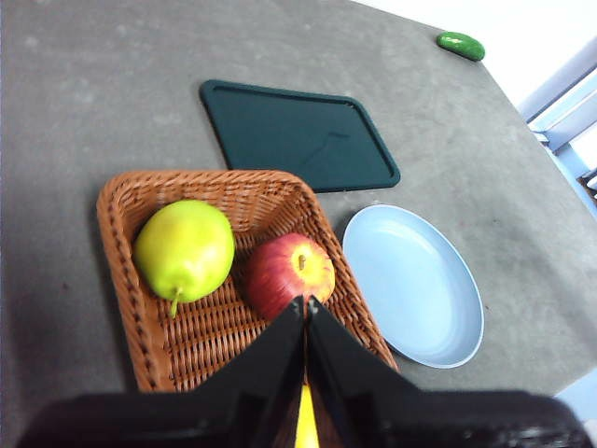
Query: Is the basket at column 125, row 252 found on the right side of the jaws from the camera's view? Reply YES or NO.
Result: NO
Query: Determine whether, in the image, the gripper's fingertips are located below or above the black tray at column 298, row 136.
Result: below
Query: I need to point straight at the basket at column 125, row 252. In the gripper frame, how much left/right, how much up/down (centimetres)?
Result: left: 12.2 cm, down: 4.7 cm
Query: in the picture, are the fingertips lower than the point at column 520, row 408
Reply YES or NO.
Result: NO
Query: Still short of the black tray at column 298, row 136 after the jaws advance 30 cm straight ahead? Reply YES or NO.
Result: YES
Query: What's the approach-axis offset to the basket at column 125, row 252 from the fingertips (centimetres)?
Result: 14.9 cm
